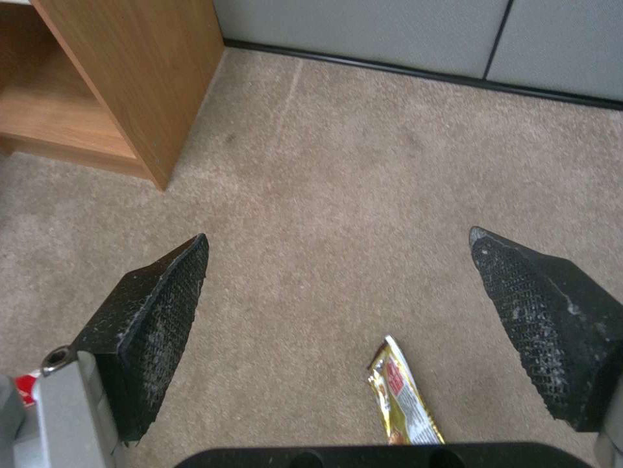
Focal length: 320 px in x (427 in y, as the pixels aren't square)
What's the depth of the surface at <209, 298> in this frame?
Approximately 51.1 centimeters.
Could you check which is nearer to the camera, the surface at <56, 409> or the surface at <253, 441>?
The surface at <56, 409>.
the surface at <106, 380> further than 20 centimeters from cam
No.
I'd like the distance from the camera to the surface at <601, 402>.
Approximately 7.5 centimeters.
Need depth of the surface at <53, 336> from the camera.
Approximately 50.4 centimeters.
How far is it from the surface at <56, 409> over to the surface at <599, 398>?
Approximately 12.1 centimeters.
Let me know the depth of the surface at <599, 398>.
Approximately 7.5 centimeters.
